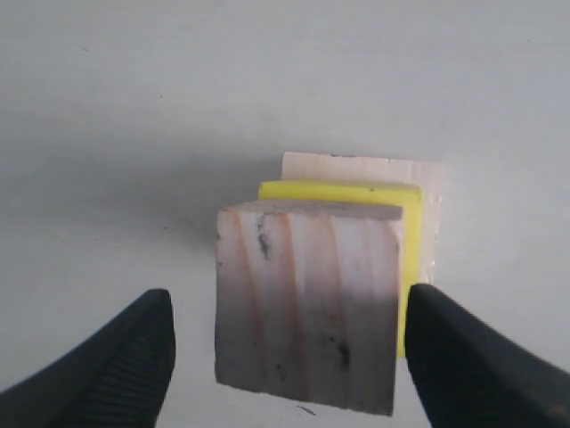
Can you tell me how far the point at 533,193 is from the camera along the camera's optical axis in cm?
27.4

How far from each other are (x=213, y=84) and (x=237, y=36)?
39 mm

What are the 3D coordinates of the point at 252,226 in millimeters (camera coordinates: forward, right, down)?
(123, -9, 8)

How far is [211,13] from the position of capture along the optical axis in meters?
0.329

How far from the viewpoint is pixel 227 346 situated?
0.417 ft

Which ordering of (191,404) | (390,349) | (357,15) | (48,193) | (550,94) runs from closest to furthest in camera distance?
(390,349) < (550,94) < (357,15) < (191,404) < (48,193)

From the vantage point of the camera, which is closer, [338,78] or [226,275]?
[226,275]

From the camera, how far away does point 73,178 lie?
0.371 meters

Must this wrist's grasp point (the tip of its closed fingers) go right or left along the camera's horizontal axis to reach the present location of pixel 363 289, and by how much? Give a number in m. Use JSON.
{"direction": "right", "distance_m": 0.019}

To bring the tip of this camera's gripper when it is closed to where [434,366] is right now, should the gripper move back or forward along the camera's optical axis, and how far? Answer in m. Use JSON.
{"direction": "back", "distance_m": 0.020}

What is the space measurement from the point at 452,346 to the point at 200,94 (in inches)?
11.21

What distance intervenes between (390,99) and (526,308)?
0.158 metres

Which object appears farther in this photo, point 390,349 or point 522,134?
point 522,134

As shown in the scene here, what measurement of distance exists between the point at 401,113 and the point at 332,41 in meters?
0.069

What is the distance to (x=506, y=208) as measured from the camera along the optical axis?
0.914 feet

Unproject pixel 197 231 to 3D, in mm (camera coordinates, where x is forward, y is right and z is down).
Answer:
(340, -67, 26)

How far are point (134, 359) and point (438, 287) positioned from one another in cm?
24.2

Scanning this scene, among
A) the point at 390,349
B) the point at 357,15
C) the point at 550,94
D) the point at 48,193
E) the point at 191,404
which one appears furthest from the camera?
the point at 48,193

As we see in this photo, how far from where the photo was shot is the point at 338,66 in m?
0.305

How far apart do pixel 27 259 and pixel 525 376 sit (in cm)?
41.2

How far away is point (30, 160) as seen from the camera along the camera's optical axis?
0.382m

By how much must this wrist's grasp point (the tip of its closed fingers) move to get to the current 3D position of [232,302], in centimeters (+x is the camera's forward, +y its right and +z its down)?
(0.6, -1.6, -0.4)

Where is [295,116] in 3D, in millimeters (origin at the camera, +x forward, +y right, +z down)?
(315, 8, -58)

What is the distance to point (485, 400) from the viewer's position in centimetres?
7.7

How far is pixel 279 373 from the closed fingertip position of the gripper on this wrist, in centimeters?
1.6

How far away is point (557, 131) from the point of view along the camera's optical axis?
269mm

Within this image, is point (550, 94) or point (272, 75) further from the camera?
point (272, 75)
